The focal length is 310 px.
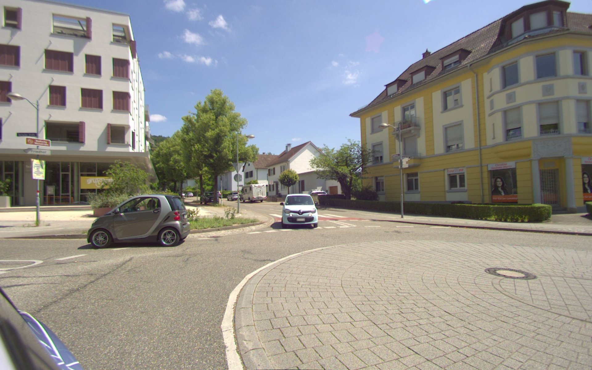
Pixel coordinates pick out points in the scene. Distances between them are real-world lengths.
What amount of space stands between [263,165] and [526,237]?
63550mm

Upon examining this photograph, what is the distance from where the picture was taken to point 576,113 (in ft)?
60.7

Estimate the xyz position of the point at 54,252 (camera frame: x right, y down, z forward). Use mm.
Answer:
(-6264, 1772, 8136)

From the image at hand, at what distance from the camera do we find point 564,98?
61.2ft

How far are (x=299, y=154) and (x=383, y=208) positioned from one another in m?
31.7

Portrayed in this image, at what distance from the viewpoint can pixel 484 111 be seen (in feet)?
74.3

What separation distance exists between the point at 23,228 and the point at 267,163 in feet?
199

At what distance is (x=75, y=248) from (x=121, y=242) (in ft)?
4.86

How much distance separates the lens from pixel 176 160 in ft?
204

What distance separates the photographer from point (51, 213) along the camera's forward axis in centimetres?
2113

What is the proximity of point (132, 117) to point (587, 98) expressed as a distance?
35.2 metres

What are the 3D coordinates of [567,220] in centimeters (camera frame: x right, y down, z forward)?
(1397, 182, 1556)

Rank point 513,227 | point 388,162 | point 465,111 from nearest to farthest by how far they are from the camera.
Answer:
point 513,227, point 465,111, point 388,162

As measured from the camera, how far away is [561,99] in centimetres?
1871

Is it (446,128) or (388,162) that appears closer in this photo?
(446,128)

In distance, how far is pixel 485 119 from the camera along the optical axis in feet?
74.2

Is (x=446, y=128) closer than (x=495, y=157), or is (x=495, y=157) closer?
(x=495, y=157)

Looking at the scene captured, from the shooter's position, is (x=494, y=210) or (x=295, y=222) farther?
(x=494, y=210)

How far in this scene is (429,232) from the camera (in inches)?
480

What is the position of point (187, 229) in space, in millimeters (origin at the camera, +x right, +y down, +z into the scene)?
(-3040, 1308, 9023)

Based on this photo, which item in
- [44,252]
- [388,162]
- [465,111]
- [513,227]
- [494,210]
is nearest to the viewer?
[44,252]

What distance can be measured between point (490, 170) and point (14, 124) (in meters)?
36.3

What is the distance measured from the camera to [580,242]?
983cm
